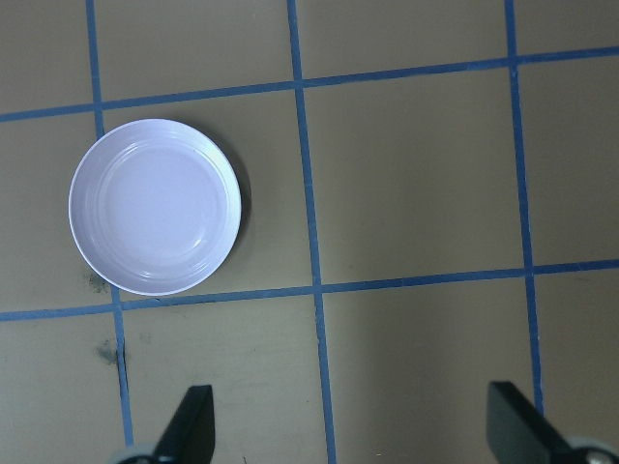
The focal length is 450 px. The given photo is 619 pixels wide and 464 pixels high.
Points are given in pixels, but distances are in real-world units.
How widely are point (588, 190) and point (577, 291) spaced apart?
11.3cm

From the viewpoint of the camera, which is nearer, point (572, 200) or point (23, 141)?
point (572, 200)

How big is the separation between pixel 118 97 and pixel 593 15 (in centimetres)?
54.7

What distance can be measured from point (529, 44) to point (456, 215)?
0.21 meters

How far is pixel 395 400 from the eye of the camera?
1.676 ft

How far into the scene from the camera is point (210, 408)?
14.2 cm

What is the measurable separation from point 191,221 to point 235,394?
208 millimetres

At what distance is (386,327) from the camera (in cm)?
51.0

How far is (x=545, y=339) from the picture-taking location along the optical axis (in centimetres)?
50.0

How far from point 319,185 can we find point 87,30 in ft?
1.08

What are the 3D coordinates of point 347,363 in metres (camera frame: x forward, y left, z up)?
(0.513, -0.038, -0.155)

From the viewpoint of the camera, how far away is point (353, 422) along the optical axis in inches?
20.24

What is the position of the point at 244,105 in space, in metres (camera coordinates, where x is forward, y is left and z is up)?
(0.516, 0.082, 0.143)

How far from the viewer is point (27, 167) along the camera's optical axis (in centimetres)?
53.2

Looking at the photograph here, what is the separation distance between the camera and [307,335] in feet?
1.69

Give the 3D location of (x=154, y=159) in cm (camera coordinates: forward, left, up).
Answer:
(51.9, 18.6, 8.2)

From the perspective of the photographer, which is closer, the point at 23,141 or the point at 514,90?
the point at 514,90

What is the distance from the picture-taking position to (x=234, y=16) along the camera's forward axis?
1.690 ft

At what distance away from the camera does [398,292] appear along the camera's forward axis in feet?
1.67

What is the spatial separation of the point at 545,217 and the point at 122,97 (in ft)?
1.66
